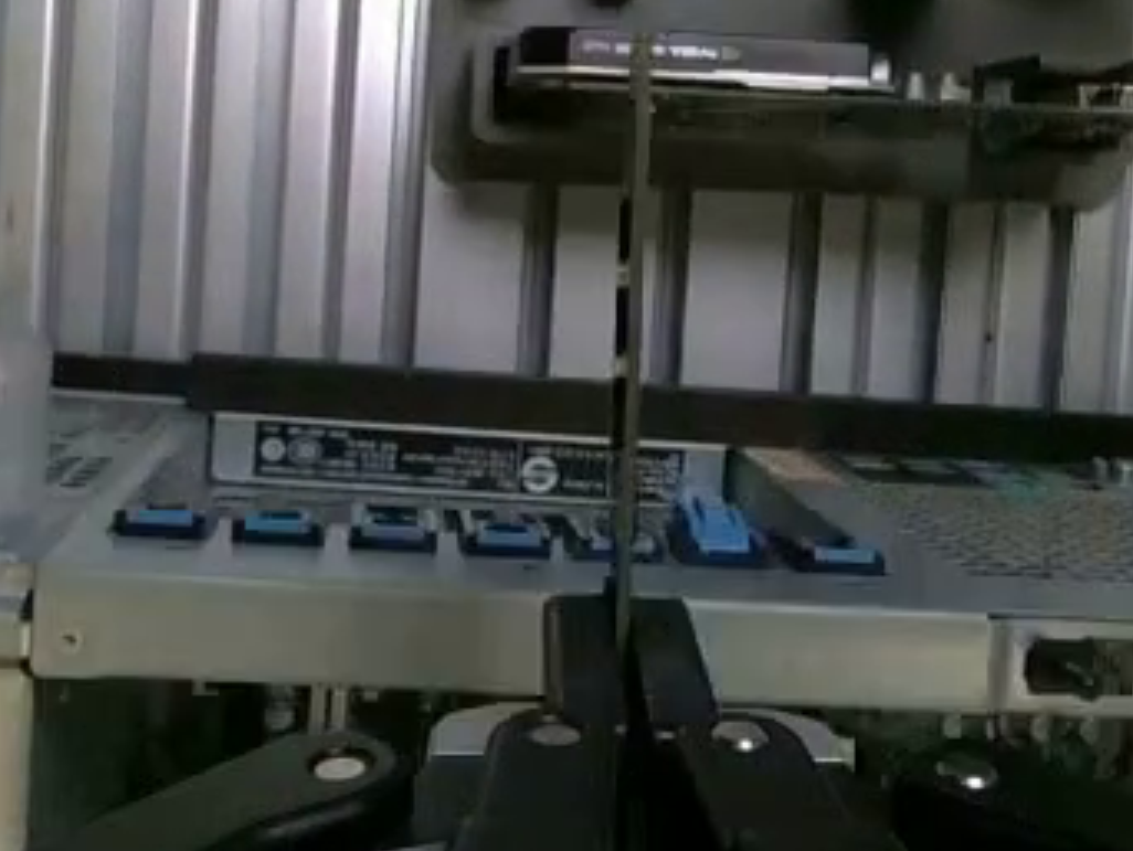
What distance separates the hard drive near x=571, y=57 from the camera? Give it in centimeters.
approx. 30.1 cm
